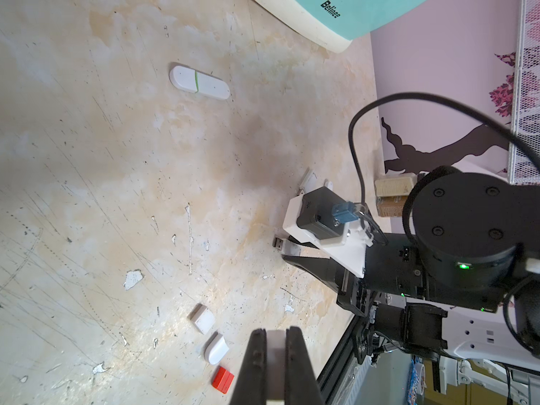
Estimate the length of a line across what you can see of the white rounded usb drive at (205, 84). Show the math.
True span ≈ 6.0 cm
Edges: (169, 73), (230, 93)
Apparent span = sqrt((230 - 169)^2 + (93 - 73)^2) = 64 px
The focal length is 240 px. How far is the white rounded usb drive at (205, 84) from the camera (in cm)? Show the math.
Distance from the camera = focal length * true span / apparent span = 240 * 6.0 / 64 = 22.5 cm
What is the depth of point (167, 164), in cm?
19.9
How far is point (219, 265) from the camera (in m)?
0.236
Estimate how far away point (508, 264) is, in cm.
16.1
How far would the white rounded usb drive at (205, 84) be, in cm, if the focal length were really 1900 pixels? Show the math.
Distance from the camera = focal length * true span / apparent span = 1900 * 6.0 / 64 = 178.1 cm
